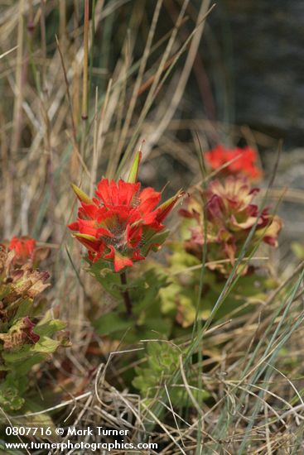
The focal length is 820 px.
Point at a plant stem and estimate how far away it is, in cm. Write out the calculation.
Location: (126, 294)
Endpoints: (123, 272), (129, 315)
Apparent size = √((129 − 123)² + (315 − 272)²) = 43 px
Actual size ≈ 2.0 cm
Distance = focal length × actual size ÷ apparent size = 820 × 2.0 ÷ 43 = 38.1 cm
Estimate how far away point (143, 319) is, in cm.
39.9
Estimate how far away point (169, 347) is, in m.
0.377
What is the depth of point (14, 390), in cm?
35.2
